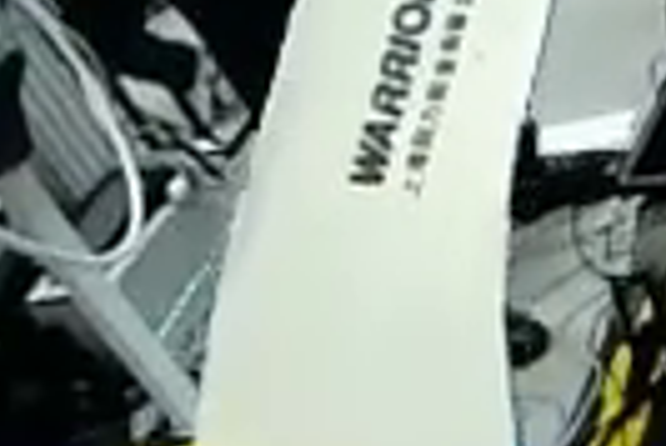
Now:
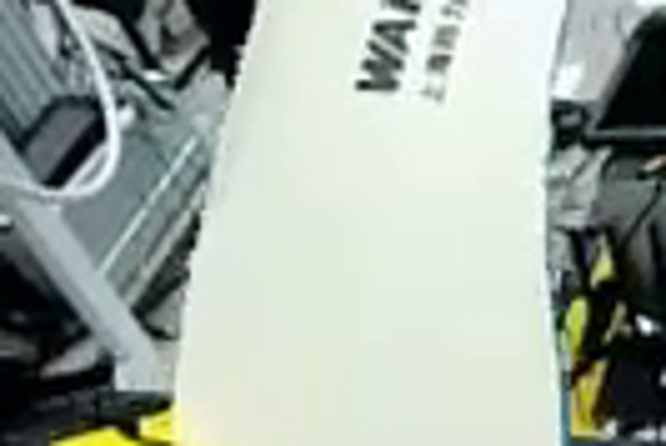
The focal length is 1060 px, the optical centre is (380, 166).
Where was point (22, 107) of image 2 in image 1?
[76, 180]
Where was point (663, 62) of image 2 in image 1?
out of view
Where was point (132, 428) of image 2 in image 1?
out of view
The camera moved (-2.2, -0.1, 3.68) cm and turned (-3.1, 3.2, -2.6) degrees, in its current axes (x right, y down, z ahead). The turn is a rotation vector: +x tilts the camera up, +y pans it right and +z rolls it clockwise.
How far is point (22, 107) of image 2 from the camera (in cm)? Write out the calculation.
Same point in image 1: (76, 180)
Lens distortion: too large to triangulate
Depth by eye ≈ 191.1 cm
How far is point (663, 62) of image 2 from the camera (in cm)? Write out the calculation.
Same point in image 1: out of view, so can't triangulate
Depth by eye ≈ 119.7 cm
